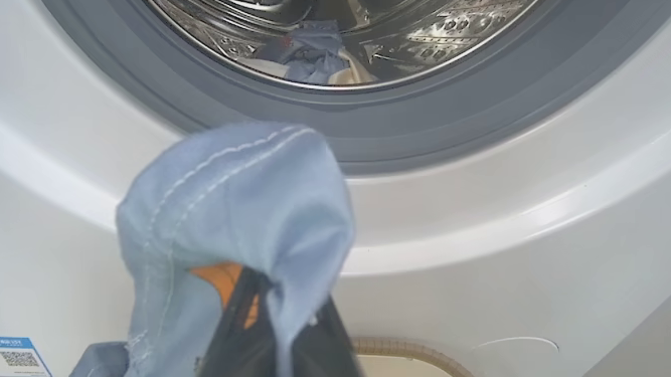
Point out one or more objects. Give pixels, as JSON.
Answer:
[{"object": "fabric", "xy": [234, 223]}]

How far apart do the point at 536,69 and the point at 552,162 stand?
60 millimetres

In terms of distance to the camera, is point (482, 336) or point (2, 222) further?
point (482, 336)

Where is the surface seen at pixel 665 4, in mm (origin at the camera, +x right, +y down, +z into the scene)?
(153, -86, 233)

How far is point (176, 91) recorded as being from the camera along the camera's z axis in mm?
238

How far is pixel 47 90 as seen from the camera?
225 millimetres

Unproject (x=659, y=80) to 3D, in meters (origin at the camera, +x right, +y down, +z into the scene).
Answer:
(0.171, -0.057, 0.267)

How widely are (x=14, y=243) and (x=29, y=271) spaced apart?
28 mm

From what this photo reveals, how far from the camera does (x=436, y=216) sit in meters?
0.322

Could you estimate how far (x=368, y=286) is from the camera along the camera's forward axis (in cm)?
34.1

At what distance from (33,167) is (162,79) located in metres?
0.086

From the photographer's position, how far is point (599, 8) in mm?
254

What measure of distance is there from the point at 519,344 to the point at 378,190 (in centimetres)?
21.7

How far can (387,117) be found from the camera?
29.1 cm

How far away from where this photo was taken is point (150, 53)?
0.732ft

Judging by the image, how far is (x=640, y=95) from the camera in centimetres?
27.3
